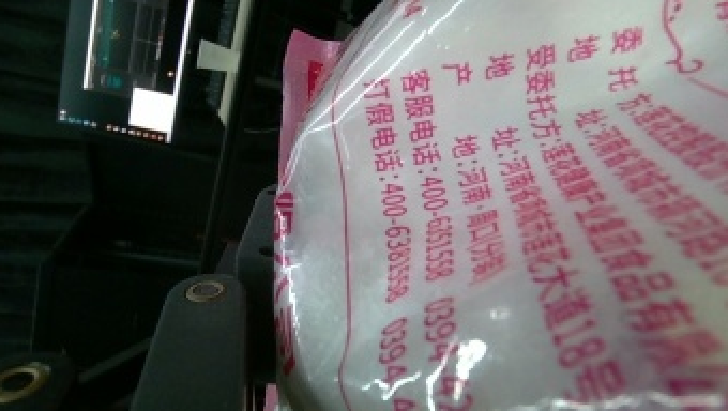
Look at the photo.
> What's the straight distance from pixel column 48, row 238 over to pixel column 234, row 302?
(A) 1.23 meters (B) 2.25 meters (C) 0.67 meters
B
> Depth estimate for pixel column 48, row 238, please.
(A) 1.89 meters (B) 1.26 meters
A
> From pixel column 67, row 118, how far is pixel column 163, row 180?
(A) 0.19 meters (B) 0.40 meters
B
